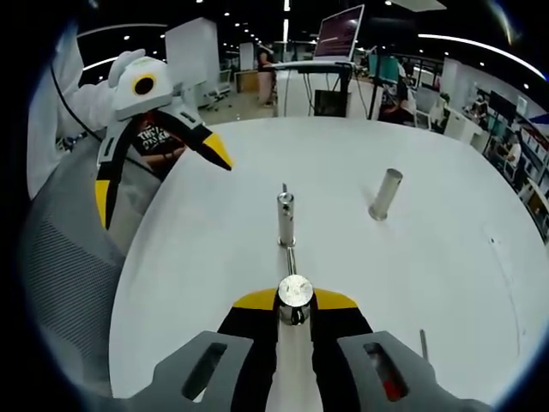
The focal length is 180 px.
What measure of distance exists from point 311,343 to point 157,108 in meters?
0.299

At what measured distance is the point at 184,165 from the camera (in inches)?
12.43

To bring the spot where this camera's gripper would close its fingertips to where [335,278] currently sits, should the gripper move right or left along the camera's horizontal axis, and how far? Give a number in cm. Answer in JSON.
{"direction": "right", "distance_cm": 4.4}

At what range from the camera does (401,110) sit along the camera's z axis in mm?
1637

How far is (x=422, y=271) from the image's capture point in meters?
0.155

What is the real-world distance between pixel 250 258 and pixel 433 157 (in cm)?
49.3

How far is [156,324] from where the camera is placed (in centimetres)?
11.9

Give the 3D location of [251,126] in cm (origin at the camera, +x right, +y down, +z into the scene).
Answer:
(-9.0, -21.9, 43.4)

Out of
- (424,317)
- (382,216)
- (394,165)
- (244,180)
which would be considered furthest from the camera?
(394,165)

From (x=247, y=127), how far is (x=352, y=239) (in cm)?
38.6

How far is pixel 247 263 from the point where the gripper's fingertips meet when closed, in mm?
67

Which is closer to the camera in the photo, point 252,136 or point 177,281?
point 177,281

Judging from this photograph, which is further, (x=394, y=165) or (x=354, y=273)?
(x=394, y=165)

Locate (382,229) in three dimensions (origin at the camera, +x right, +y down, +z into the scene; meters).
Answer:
(0.117, 0.023, 0.200)

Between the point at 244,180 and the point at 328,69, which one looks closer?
the point at 244,180

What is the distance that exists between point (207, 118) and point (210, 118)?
101mm

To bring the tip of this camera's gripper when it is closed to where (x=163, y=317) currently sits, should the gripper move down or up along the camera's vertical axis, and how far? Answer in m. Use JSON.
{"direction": "down", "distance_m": 0.045}

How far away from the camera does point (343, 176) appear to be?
27.4cm

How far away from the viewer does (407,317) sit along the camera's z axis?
0.406ft

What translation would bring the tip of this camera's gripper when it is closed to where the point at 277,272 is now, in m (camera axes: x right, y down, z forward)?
(-0.012, -0.002, 0.043)

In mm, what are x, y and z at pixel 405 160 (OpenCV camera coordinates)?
(257, -109, 321)

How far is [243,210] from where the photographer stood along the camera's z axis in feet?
0.742

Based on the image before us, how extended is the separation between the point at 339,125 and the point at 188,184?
0.393 metres

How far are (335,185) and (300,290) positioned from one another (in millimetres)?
186

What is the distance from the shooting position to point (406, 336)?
0.110 meters

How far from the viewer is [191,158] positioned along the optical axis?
0.334 m

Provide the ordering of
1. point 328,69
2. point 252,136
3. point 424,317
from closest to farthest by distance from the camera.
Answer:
point 424,317
point 252,136
point 328,69
